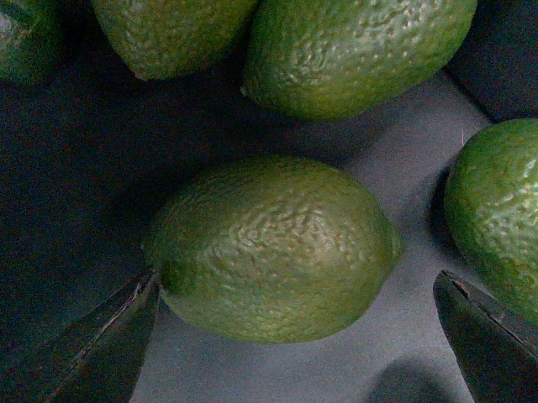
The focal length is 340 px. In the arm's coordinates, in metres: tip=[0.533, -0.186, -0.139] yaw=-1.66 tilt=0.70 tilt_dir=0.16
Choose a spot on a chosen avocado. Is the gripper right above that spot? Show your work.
Chosen avocado: at (273, 247)
Spot straight below the gripper: (295, 280)
Gap right in the picture ≈ -0.005 m
Gap up in the picture ≈ 0.010 m
Picture right, in the arm's axes = (cos(yaw), sin(yaw)) = (cos(-1.66), sin(-1.66)) = (-0.089, -0.996)
Picture up, in the arm's axes = (-sin(yaw), cos(yaw)) = (0.996, -0.089)
Move = gap right × picture right + gap up × picture up = -0.005 × (-0.089, -0.996) + 0.010 × (0.996, -0.089) = (0.010, 0.004) m
Target = tip + move = (0.533, -0.186) + (0.010, 0.004) = (0.543, -0.182) m
Distance to move = √(0.010² + 0.004²) = 0.011 m
Lined up (within 0.02 m)? 0.011 < 0.02, so yes
